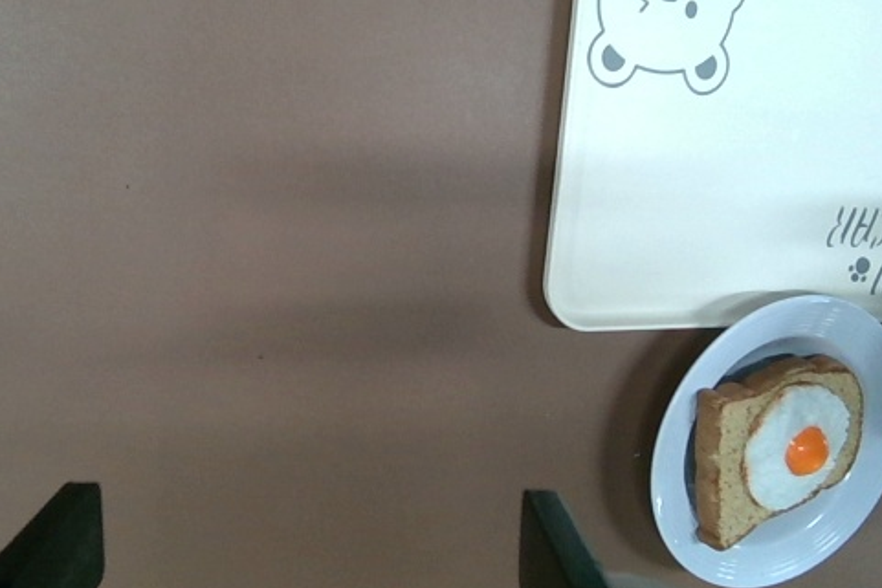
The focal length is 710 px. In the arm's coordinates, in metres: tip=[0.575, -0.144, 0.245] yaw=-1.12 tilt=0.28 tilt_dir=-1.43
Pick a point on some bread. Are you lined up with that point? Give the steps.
Bread: pixel (732, 409)
Where the gripper would land: (223, 296)
Error right in the image: about 0.318 m
Error up in the image: about -0.092 m
Image right, in the arm's axes = (cos(yaw), sin(yaw)) = (cos(-1.12), sin(-1.12)) = (0.436, -0.900)
Image up, in the arm's axes = (-sin(yaw), cos(yaw)) = (0.900, 0.436)
Move = error right * image right + error up * image up = 0.318 * (0.436, -0.900) + (-0.092) * (0.900, 0.436) = (0.056, -0.326) m
New position = tip + move = (0.575, -0.144) + (0.056, -0.326) = (0.631, -0.470) m
Distance to move = sqrt(0.056^2 + (-0.326)^2) = 0.331 m
Lined up (within 0.02 m)? 0.331 >= 0.02, so no
